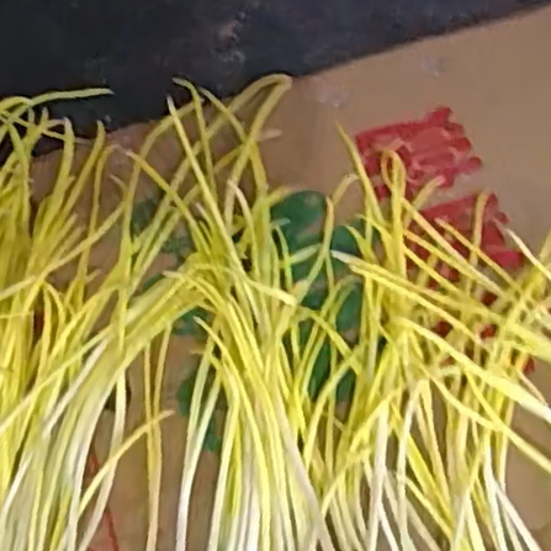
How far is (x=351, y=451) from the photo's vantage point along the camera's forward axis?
0.370m

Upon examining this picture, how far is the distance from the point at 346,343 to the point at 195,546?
12.7 centimetres

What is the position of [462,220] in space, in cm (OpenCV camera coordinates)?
(10.9, -3.2, 43.7)

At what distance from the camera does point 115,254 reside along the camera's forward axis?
0.436 metres

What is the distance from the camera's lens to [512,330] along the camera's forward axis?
379 mm

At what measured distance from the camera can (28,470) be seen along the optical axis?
389mm

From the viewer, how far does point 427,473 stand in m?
0.372

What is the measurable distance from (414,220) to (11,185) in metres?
0.237

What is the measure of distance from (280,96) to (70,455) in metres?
0.248

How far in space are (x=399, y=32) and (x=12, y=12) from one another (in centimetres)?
27.0

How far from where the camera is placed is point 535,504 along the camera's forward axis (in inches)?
14.41

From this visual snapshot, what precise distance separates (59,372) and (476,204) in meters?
0.250

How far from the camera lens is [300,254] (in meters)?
0.432

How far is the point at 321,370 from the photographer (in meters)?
0.404

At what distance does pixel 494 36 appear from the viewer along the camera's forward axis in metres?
0.483

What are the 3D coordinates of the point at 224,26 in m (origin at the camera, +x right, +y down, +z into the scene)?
(-0.035, -0.173, 0.526)

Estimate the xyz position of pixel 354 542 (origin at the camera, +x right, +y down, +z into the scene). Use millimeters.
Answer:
(38, 128, 361)
